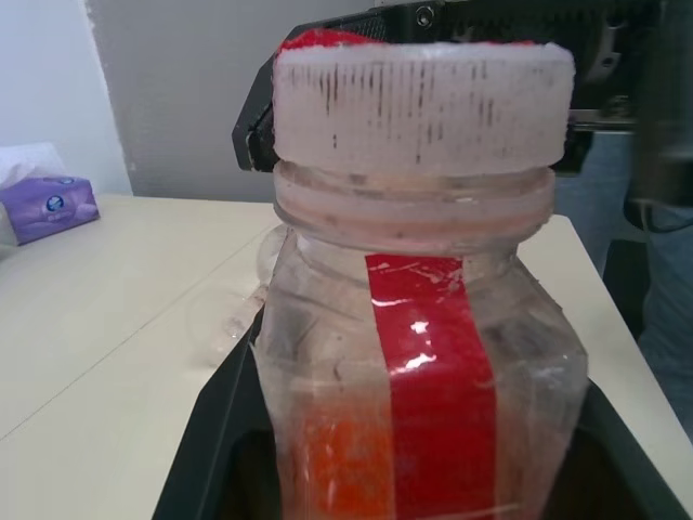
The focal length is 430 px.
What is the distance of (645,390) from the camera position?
276 mm

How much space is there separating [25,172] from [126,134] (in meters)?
0.25

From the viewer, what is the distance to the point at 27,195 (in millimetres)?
550

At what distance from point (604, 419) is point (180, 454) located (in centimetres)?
6.2

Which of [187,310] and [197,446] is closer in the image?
[197,446]

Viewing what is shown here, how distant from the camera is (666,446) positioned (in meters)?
0.24

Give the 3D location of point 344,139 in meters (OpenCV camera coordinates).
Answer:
(0.000, -0.017, 0.058)

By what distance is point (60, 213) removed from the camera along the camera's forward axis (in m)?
0.58

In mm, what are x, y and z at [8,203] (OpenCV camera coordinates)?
(-429, -74, 532)

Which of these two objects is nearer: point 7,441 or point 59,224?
point 7,441

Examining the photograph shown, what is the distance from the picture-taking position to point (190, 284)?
433mm

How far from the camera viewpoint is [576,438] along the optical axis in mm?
63

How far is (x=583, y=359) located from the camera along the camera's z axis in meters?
0.07

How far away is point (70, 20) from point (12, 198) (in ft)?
1.16

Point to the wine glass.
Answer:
(230, 315)

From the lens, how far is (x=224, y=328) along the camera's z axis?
1.164 feet

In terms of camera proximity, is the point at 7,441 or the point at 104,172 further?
the point at 104,172

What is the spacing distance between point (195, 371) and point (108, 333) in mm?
108
